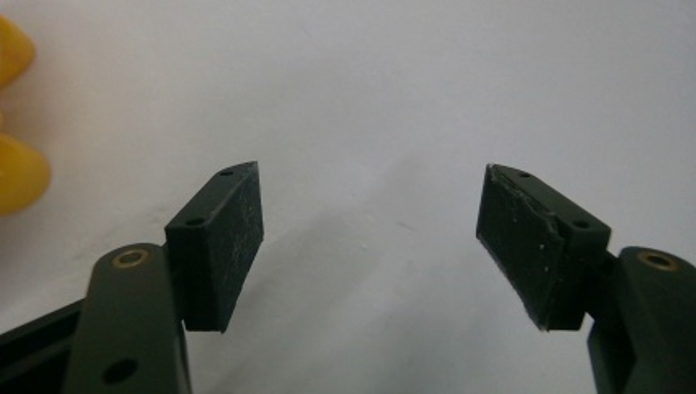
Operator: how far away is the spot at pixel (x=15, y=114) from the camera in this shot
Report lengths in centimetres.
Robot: About 13.9 cm.
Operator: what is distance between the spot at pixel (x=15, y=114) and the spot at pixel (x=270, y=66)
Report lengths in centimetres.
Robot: About 10.2 cm.
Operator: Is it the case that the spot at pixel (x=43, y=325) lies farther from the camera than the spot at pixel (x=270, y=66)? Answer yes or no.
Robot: No.
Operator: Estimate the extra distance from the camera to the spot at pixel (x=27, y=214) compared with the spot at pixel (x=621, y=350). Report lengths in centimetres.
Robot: About 6.4 cm.
